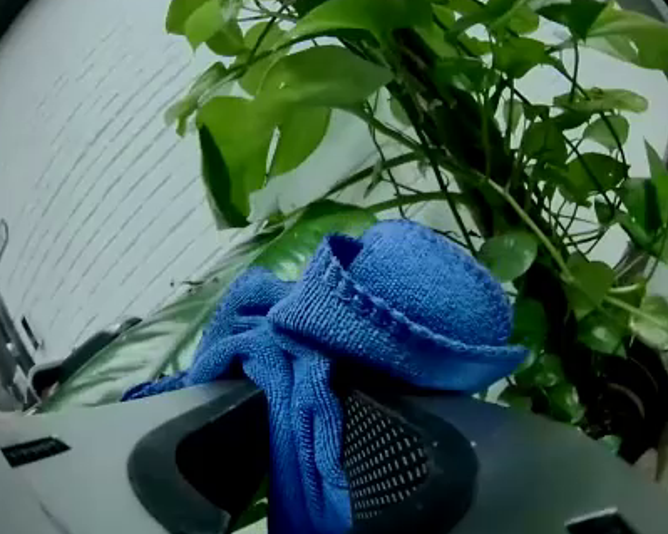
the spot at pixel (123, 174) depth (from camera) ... 61.7 cm.
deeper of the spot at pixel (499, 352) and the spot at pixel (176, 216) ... The spot at pixel (176, 216).
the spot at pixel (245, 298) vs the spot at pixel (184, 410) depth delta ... 3.7 cm.
